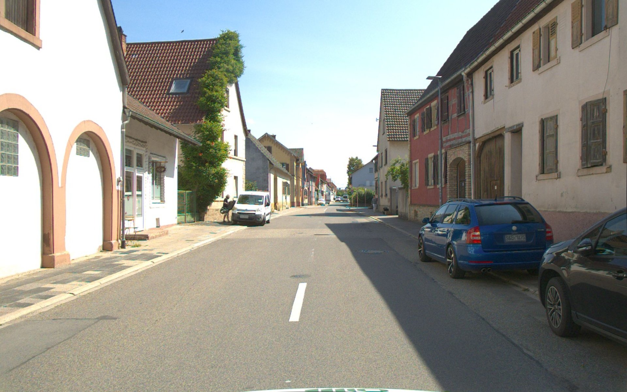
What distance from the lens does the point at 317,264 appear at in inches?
457

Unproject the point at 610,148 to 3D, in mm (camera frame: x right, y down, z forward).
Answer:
(6162, -885, 11142)

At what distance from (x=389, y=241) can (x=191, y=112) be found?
16.6 m

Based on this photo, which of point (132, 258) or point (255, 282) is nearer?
point (255, 282)

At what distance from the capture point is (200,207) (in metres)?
29.3

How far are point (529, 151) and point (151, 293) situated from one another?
11.3 m

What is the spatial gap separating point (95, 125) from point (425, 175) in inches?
750

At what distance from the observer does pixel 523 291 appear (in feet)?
27.6

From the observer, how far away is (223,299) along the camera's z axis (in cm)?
781

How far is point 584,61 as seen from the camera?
12.2 metres

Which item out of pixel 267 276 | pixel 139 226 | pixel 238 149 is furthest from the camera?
pixel 238 149

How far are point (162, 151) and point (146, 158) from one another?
8.43 ft

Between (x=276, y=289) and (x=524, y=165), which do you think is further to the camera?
(x=524, y=165)

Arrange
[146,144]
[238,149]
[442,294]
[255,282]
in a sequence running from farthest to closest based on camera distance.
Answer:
[238,149] → [146,144] → [255,282] → [442,294]

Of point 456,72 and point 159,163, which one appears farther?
point 159,163

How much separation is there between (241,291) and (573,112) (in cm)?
914

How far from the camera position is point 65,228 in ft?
38.3

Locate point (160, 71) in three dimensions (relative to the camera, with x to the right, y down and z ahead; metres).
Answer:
(-9.78, -7.15, 32.60)

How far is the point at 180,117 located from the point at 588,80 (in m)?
22.5

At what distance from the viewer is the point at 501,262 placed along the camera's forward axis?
29.8 ft

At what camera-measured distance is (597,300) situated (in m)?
5.21

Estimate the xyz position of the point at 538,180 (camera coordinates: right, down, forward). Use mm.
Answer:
(6096, -324, 14589)

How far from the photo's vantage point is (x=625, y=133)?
10.6m
